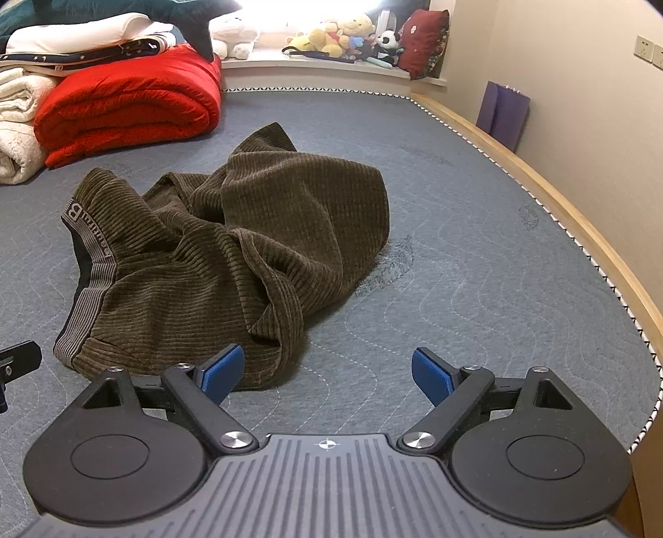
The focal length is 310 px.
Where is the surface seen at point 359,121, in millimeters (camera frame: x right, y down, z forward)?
(112, -537, 959)

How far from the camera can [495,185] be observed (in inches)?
29.45

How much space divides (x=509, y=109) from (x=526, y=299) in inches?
40.89

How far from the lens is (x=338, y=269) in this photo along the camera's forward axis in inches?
16.39

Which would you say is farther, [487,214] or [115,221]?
[487,214]

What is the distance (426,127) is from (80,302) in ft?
3.852

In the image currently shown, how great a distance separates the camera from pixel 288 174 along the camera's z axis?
17.97 inches

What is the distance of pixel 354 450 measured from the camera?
0.055 m

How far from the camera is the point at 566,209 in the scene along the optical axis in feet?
2.028

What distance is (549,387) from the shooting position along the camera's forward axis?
73 millimetres

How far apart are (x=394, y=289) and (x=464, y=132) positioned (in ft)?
2.969

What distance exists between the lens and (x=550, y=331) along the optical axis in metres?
0.401

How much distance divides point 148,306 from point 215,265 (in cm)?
11.6

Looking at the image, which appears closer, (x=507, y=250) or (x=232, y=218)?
(x=232, y=218)

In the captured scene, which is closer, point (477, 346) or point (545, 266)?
point (477, 346)

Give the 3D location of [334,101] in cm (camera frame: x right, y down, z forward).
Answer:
(3.0, -73.0, 112.2)

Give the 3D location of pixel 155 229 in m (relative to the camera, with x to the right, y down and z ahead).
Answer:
(-0.270, -0.078, 0.428)

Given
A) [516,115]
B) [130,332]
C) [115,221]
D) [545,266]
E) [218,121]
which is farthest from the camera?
[516,115]

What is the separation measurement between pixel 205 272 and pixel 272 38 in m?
1.661

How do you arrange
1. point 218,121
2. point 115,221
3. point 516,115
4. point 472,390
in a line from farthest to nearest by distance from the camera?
point 516,115
point 218,121
point 115,221
point 472,390

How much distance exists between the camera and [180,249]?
0.433 meters

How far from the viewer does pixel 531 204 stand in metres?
0.700

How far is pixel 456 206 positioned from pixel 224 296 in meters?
0.514
